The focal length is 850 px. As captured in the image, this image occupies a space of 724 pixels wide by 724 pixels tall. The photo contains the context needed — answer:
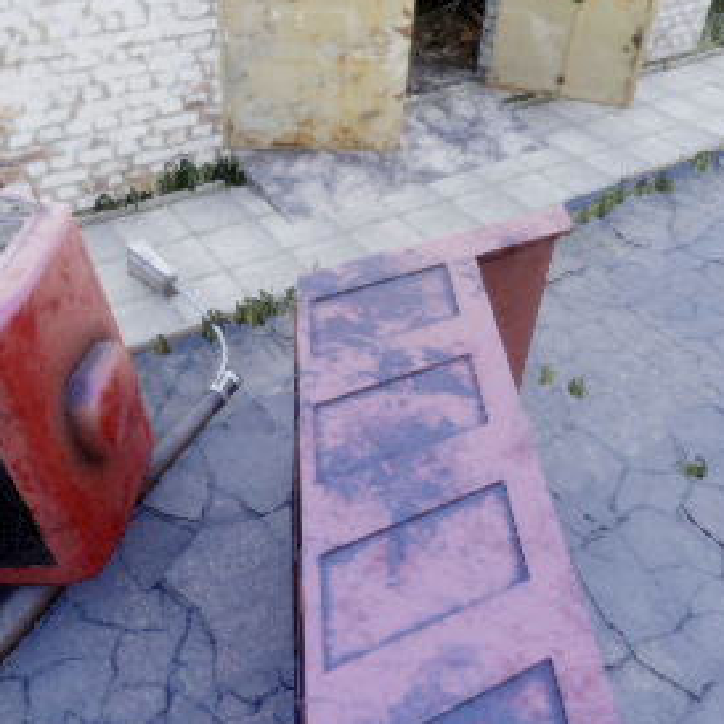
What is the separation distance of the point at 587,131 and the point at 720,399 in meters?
7.23

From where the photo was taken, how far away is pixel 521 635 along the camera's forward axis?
14.5 feet

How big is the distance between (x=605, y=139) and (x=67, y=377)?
12.1 meters

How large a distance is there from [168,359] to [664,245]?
7.73 meters

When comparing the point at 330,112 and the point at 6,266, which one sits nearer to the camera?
the point at 6,266

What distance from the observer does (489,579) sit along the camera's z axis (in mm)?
4680

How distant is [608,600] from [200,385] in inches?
199

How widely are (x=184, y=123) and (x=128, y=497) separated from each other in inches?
283

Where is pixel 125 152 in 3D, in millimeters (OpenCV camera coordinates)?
(-3629, -3232, 12706)

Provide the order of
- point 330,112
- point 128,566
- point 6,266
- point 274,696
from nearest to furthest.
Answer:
point 6,266, point 274,696, point 128,566, point 330,112

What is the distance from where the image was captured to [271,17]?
1236 centimetres

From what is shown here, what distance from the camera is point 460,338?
614 centimetres

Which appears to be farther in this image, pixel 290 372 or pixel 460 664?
pixel 290 372

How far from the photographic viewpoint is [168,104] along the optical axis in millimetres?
12634

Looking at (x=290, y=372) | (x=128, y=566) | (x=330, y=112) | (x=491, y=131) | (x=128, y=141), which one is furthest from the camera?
(x=491, y=131)

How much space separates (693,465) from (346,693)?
6493 millimetres

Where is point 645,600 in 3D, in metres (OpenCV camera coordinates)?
(2.68, 2.24, 8.30)

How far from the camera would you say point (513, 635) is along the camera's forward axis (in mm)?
4406

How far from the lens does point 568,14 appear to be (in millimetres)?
14982

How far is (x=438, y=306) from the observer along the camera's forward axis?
6459mm

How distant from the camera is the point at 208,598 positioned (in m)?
7.93

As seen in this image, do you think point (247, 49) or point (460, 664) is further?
point (247, 49)

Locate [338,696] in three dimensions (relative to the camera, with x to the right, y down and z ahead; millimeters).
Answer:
(-120, 1560, 4102)
